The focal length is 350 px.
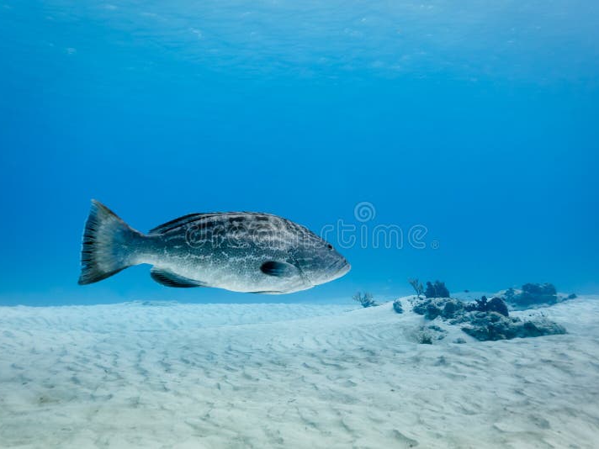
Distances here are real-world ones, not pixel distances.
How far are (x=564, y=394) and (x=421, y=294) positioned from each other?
15136mm

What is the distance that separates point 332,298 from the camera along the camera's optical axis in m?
32.9

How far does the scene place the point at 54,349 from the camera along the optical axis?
861 centimetres

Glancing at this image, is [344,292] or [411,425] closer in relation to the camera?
[411,425]

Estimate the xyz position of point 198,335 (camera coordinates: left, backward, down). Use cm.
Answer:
(301, -1052, 335)

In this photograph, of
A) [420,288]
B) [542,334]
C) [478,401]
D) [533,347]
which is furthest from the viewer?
[420,288]

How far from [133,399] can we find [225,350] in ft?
12.2

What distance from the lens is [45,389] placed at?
564cm

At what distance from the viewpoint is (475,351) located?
24.2 feet

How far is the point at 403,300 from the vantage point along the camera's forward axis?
52.1ft

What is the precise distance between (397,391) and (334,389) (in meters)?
0.99

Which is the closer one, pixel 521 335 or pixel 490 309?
pixel 521 335

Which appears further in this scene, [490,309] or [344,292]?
[344,292]

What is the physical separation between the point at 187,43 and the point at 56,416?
128 ft

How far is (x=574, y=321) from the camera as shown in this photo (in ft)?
37.0

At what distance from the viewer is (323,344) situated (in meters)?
9.18

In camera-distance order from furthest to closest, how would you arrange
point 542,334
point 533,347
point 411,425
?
point 542,334
point 533,347
point 411,425

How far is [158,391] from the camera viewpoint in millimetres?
5485

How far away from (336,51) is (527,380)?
134 ft

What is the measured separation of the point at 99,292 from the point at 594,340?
43343mm

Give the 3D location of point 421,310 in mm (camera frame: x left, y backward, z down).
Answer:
(-4552, -12806, 3235)

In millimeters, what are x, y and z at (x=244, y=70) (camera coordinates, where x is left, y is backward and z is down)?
(7008, -44651, -19701)

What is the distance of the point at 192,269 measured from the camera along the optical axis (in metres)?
1.58
